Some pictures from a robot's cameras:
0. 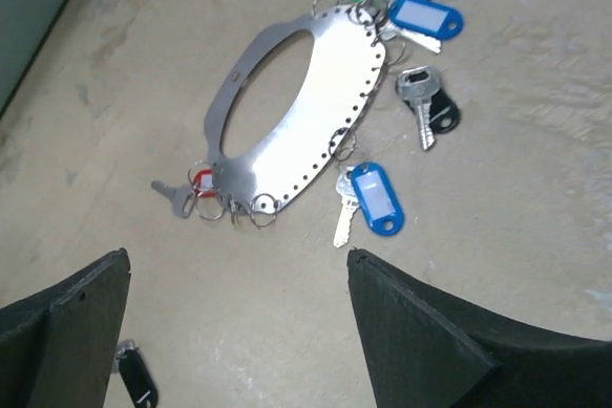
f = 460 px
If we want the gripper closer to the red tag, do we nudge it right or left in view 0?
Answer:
left
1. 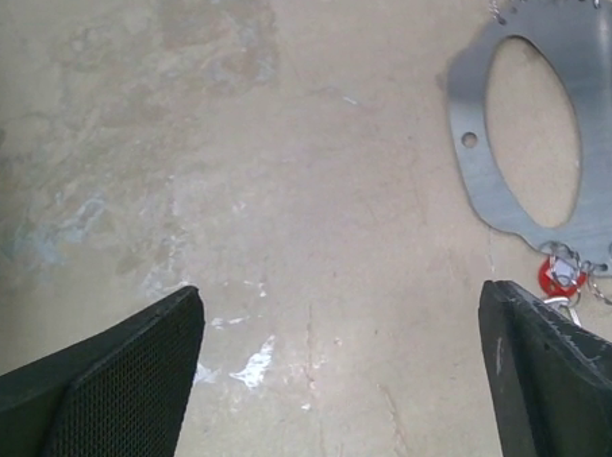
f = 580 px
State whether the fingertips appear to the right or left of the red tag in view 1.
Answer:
left
